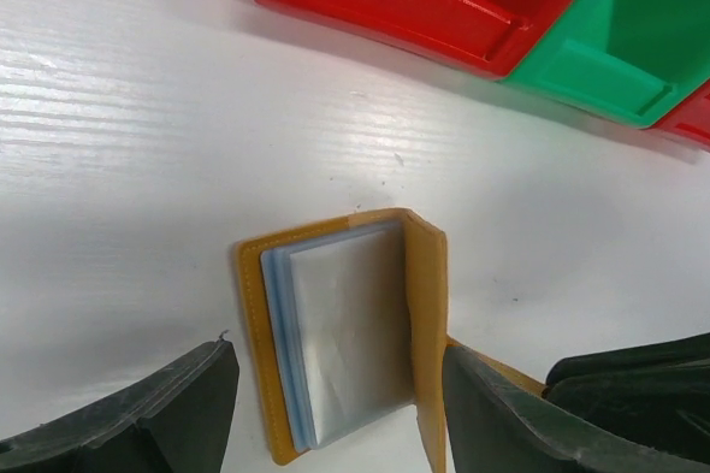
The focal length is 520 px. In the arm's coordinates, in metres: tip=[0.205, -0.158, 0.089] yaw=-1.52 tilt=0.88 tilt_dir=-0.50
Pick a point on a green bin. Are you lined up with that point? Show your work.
Green bin: at (628, 39)
Where the gripper would land if it went straight down: (238, 304)
Gap right in the picture ~ 0.232 m
Gap up in the picture ~ 0.137 m
Picture right, in the arm's axes = (cos(yaw), sin(yaw)) = (cos(-1.52), sin(-1.52)) = (0.051, -0.999)
Picture up, in the arm's axes = (-sin(yaw), cos(yaw)) = (0.999, 0.051)
Move = gap right * picture right + gap up * picture up = 0.232 * (0.051, -0.999) + 0.137 * (0.999, 0.051) = (0.149, -0.225) m
New position = tip + move = (0.205, -0.158) + (0.149, -0.225) = (0.354, -0.383) m
Distance to move = sqrt(0.149**2 + (-0.225)**2) = 0.270 m
Lined up (within 0.02 m)? 0.270 >= 0.02, so no
